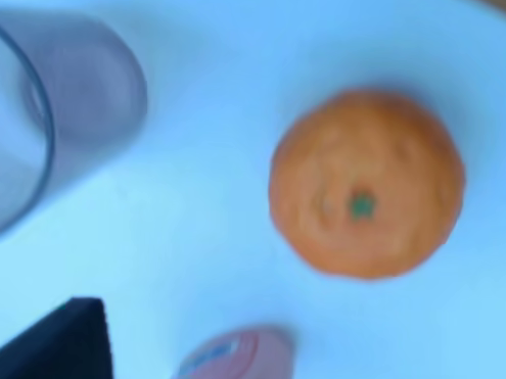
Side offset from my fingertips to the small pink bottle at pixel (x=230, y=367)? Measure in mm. left 42 mm
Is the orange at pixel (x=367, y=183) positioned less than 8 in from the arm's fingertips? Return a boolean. true
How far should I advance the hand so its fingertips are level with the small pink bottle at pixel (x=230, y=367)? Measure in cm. 10.1 cm
